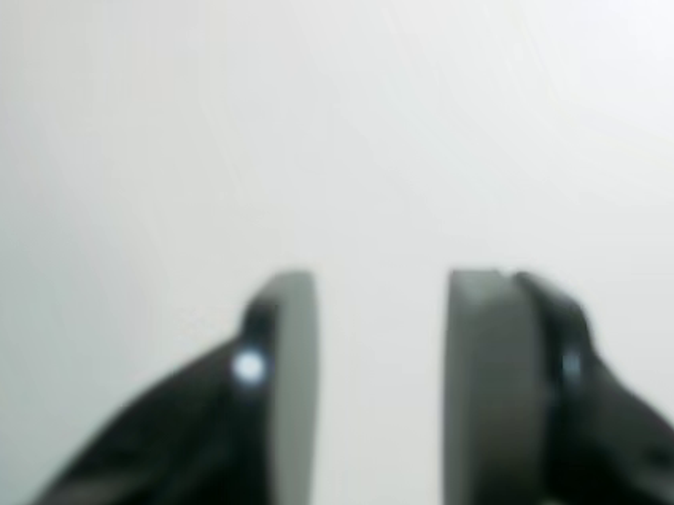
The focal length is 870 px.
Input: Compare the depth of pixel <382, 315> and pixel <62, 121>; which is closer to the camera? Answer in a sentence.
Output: Pixel <382, 315> is nearer.
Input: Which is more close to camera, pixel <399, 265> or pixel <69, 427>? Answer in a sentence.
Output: Pretty sure it's pixel <399, 265>.
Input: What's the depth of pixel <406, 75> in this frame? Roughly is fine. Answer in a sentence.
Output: I'd estimate 21 centimeters.
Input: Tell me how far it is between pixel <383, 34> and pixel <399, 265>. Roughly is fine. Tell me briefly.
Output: About 6 centimeters apart.
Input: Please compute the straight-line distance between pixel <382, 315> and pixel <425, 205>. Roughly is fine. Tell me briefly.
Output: Close to 3 centimeters.
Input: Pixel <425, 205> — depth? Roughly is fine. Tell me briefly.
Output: Roughly 20 centimeters.
